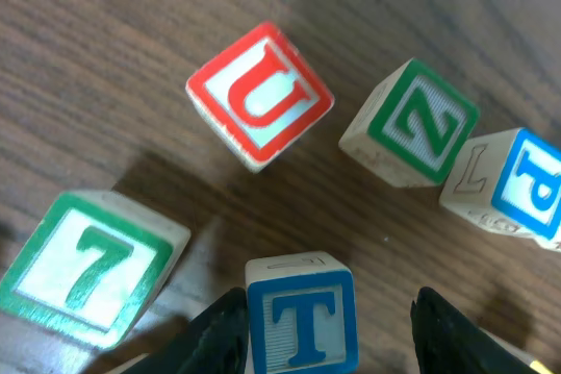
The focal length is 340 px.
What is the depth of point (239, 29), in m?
0.121
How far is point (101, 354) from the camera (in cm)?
10.8
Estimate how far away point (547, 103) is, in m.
0.155
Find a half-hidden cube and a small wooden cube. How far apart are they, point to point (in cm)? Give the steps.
Half-hidden cube: at (301, 300), depth ≈ 9.4 cm
Small wooden cube: at (83, 279), depth ≈ 8.1 cm
Difference across the image ≈ 5.2 cm
Depth difference = 9.4 − 8.1 = 1.3 cm
Distance = √(difference across the image² + depth difference²) = √(5.2² + 1.3²) = 5.4 cm
